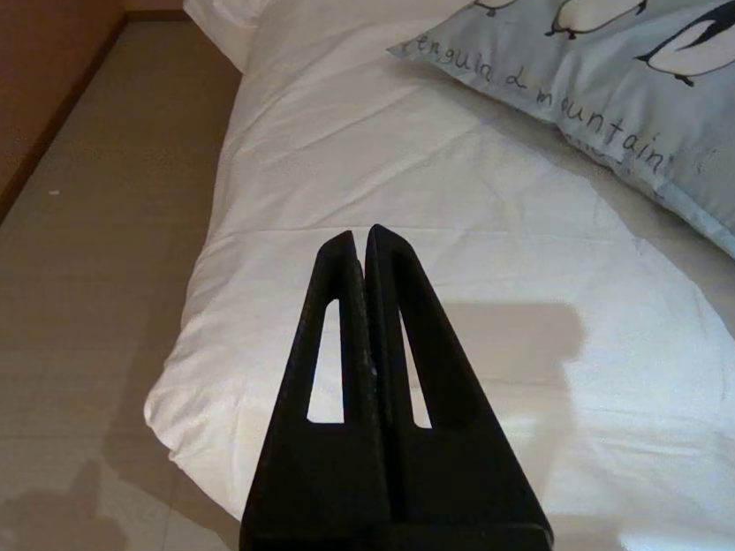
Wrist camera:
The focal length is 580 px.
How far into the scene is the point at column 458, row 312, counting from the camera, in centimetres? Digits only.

45.7

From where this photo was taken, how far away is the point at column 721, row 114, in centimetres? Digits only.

47.5

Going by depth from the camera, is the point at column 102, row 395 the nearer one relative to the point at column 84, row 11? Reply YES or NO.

YES.

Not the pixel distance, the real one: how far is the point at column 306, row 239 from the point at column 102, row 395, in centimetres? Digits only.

73.7

